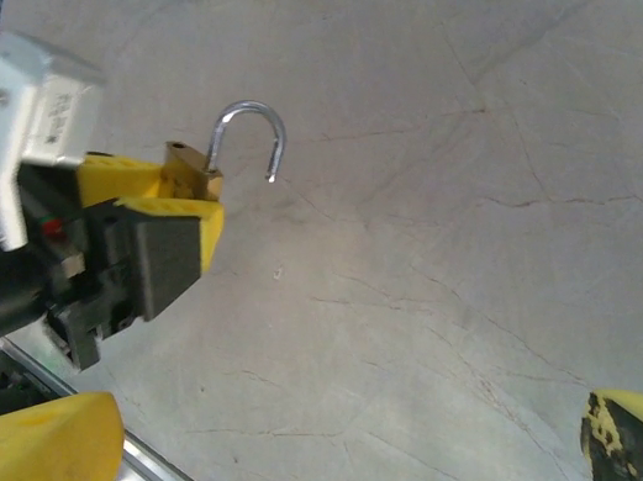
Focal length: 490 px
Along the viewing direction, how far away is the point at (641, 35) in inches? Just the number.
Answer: 8.1
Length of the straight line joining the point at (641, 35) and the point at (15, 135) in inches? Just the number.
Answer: 10.1
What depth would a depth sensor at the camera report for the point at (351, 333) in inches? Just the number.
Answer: 11.1
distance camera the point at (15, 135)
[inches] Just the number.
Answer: 6.8
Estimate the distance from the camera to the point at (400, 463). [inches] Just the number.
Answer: 10.2
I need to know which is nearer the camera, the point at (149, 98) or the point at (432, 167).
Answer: point at (432, 167)
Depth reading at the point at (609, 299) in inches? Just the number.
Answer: 8.2
